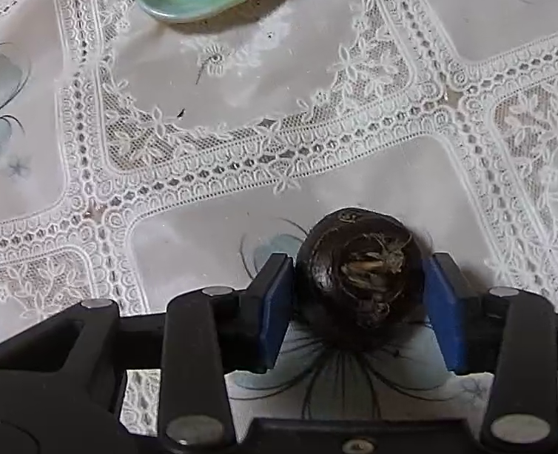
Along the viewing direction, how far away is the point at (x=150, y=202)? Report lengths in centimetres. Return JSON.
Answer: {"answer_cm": 18.3}
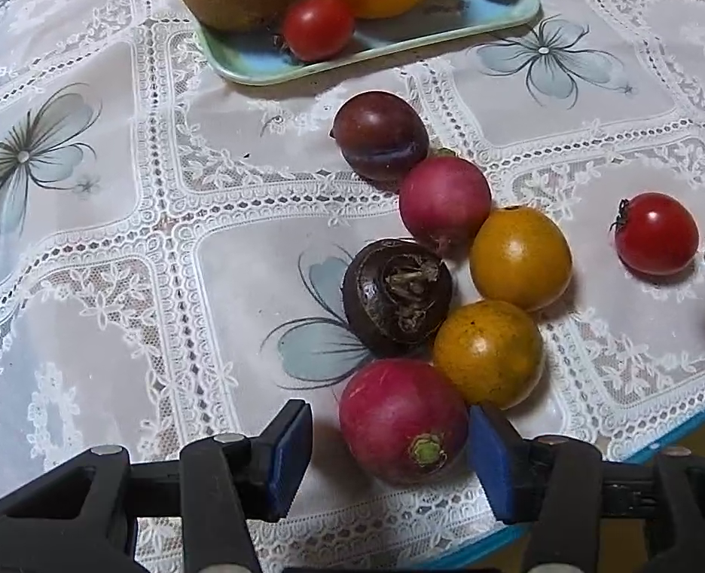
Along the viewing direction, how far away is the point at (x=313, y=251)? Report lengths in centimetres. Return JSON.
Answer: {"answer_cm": 20.8}
